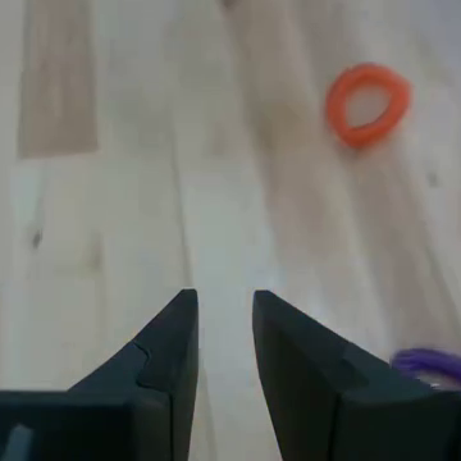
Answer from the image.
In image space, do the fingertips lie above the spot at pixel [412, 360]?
yes
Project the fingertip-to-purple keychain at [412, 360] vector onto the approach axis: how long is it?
~5.6 centimeters
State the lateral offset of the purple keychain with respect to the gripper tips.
right: 8.9 centimeters
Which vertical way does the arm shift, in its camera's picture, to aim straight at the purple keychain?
down
